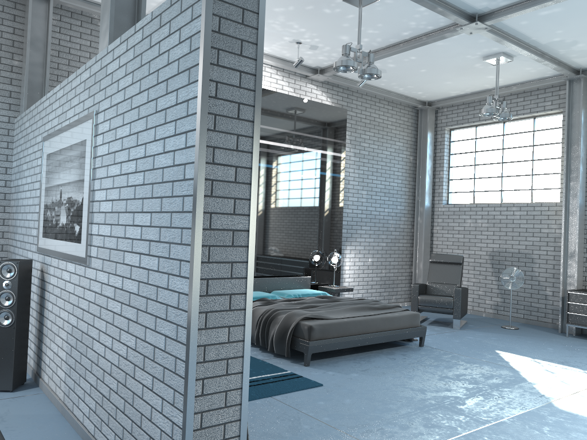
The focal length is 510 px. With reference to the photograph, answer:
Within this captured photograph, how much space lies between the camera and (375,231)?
941cm

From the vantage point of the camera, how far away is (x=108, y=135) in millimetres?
3138

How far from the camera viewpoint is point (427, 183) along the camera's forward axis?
9821 mm

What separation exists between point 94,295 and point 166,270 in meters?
1.09

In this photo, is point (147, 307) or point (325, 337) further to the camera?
point (325, 337)

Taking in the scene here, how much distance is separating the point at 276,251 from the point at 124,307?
5.07 metres

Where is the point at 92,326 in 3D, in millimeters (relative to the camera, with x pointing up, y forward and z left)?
(-672, 3213, 1274)

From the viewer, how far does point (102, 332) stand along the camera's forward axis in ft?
10.0

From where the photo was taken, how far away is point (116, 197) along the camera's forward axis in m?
2.96

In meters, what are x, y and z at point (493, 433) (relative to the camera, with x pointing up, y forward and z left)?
(-1.52, 3.62, -1.43)

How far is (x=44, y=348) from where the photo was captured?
415cm

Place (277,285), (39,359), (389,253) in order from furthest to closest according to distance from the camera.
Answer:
1. (389,253)
2. (277,285)
3. (39,359)

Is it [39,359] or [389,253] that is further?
[389,253]

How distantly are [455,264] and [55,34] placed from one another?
665 centimetres

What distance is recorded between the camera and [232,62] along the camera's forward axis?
89.5 inches

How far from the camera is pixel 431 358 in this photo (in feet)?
18.8

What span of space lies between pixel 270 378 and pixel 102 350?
2003 millimetres

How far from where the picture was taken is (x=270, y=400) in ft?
13.5

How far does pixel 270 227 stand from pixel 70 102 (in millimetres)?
4232

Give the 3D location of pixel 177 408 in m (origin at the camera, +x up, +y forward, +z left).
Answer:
(-0.82, 2.23, 0.51)

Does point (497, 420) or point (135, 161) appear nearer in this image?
point (135, 161)

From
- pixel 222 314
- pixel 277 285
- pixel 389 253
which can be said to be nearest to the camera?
pixel 222 314

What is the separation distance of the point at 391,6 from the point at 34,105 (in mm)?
3978
